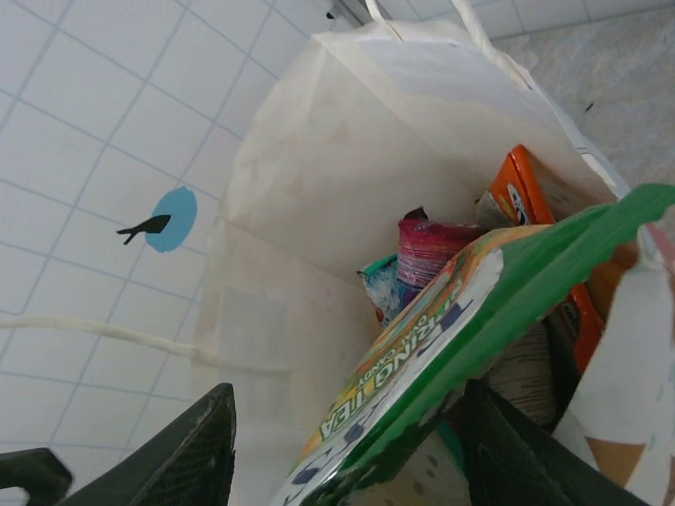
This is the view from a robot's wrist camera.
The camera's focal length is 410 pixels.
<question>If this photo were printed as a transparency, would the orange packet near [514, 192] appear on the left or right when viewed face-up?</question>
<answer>right</answer>
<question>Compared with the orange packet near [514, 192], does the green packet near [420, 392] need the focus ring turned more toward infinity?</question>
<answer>no</answer>
